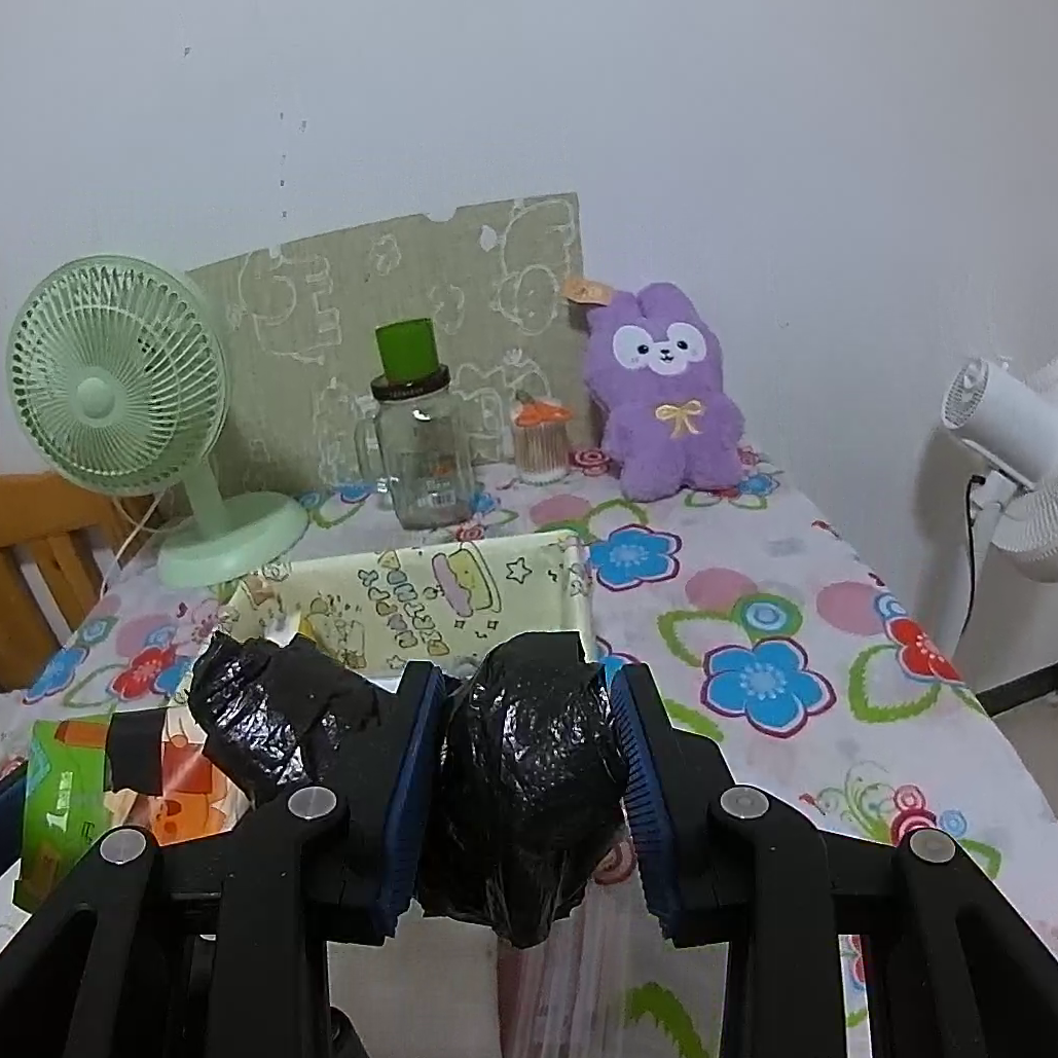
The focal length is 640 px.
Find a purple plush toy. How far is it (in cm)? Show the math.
Location: (653, 367)
Opposite edges: (602, 407), (722, 377)
Apparent span = sqrt((722 - 602)^2 + (407 - 377)^2) = 124 px
Physical span ≈ 11.9 cm
Distance = focal length * physical span / apparent span = 640 * 11.9 / 124 = 61.4 cm
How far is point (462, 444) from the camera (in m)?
0.58
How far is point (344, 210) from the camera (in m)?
0.58
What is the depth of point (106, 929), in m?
0.05
